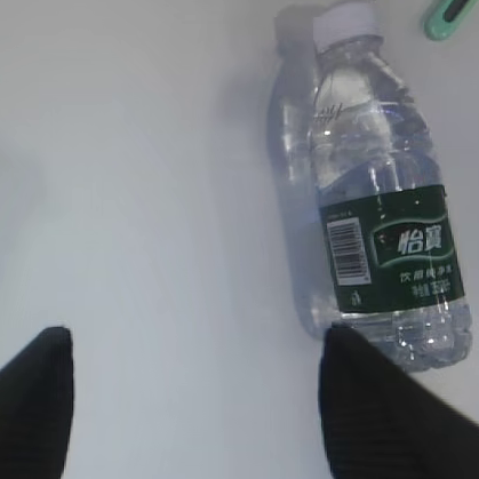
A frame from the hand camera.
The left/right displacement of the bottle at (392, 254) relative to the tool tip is 4in to the right.
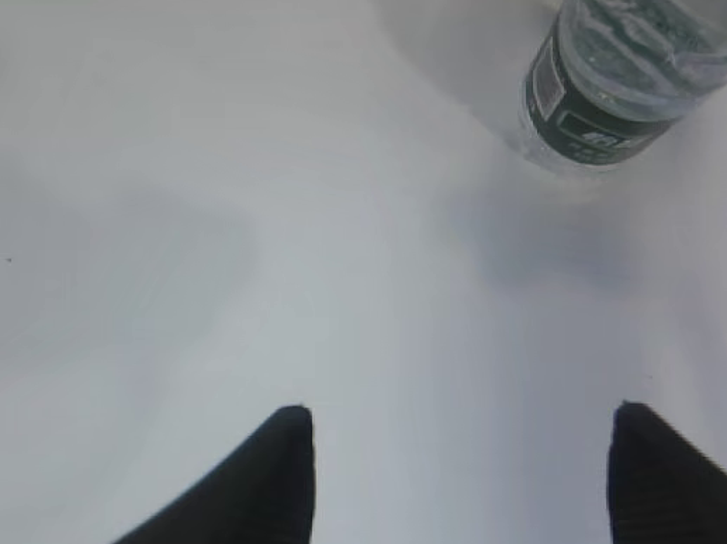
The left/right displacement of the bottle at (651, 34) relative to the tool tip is 2in to the right.
